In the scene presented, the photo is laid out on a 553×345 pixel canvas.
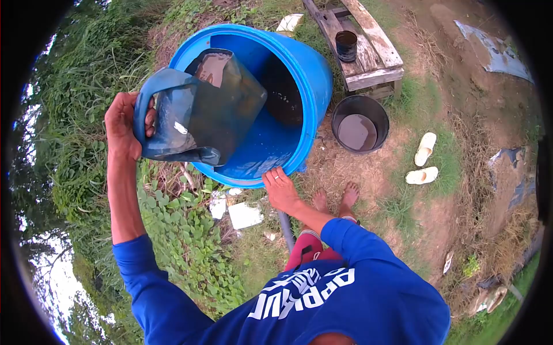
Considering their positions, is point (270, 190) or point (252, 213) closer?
point (270, 190)

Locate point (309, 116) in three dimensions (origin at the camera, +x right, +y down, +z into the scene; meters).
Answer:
(0.073, -0.161, 0.424)

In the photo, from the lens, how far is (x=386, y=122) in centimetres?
75.8

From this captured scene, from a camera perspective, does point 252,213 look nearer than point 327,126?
No

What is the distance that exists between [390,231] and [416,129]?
2.595 feet

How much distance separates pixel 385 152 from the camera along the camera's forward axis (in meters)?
1.06

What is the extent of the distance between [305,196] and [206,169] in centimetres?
82.6

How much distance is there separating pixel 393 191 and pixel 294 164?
37.71 inches

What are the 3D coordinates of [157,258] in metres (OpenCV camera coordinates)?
(-2.007, 1.285, 2.164)

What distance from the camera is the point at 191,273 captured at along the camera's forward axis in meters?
1.62

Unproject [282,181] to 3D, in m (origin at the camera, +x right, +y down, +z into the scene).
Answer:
(0.007, 0.004, 0.538)

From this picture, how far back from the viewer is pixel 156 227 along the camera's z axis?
64.96 inches

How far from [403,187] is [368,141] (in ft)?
1.35

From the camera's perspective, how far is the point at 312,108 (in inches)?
15.68

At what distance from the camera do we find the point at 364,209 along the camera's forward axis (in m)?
1.16

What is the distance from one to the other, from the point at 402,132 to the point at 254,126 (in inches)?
40.35

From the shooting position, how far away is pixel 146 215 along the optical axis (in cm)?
162.3

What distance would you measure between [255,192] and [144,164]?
1572 millimetres

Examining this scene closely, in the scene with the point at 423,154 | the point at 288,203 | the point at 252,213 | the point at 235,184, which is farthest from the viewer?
the point at 252,213

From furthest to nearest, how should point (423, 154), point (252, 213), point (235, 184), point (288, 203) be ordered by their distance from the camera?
1. point (252, 213)
2. point (423, 154)
3. point (235, 184)
4. point (288, 203)

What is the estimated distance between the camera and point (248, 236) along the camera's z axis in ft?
4.68

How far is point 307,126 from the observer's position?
446 millimetres

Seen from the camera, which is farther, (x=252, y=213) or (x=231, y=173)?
(x=252, y=213)
